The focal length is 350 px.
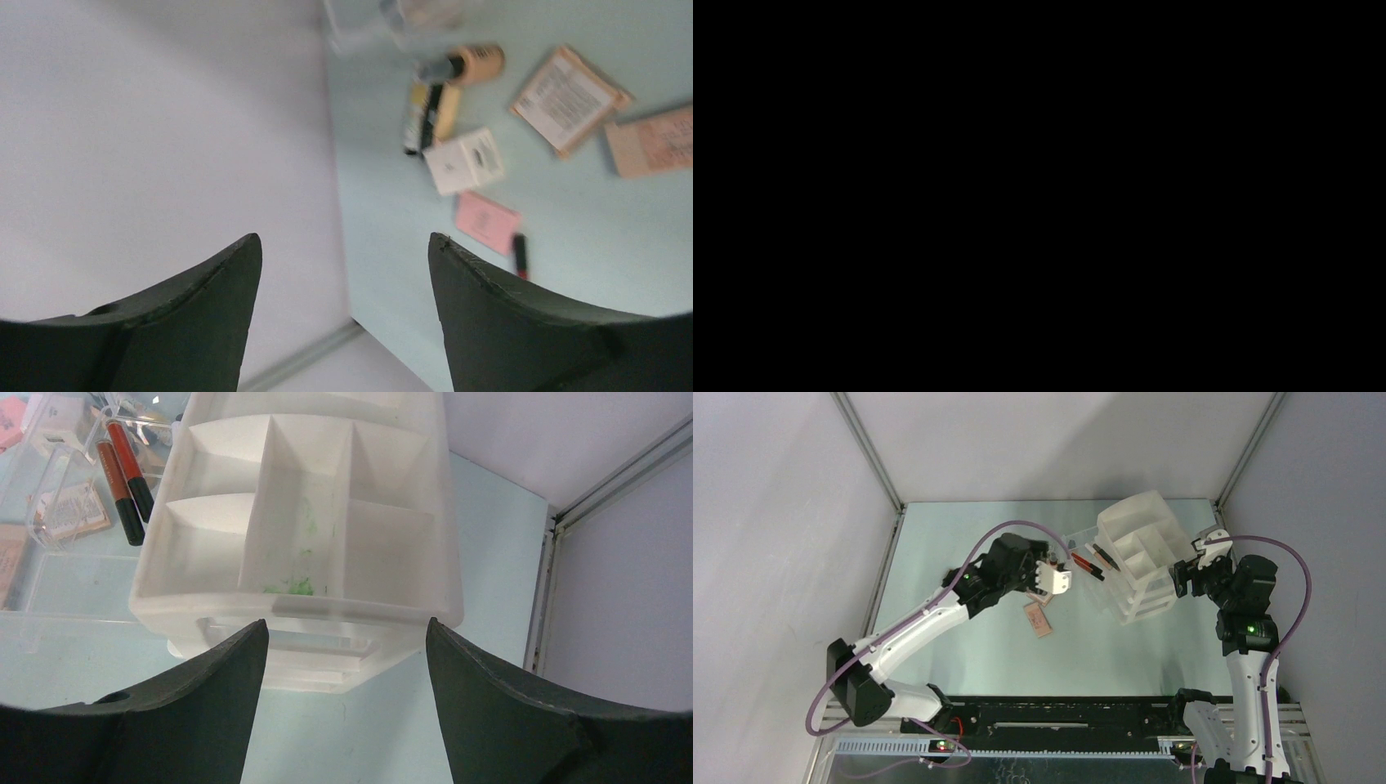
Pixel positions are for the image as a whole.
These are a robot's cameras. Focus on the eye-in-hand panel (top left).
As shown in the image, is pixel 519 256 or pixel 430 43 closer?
pixel 519 256

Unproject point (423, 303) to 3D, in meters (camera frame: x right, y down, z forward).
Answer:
(0.120, 0.168, 0.555)

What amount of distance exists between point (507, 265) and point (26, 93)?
0.587 meters

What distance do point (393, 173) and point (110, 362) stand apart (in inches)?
19.10

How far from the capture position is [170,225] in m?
0.532

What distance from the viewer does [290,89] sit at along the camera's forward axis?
57.6 cm

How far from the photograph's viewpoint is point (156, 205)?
1.681 ft

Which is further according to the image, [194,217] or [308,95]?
[308,95]

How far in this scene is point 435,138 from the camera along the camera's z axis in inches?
16.43

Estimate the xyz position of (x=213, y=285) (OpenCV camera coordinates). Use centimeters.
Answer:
(-3.7, 2.4, 9.6)

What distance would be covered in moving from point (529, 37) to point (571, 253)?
20.7cm

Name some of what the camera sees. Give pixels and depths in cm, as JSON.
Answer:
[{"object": "grey wall", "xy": [163, 122], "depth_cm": 48.7}]

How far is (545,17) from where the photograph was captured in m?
0.297

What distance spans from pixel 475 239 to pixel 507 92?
179mm

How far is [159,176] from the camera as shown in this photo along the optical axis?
0.504m

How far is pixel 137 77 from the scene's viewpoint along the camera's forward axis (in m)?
0.455

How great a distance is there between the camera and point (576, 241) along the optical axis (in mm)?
331

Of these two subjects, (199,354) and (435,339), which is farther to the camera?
(435,339)
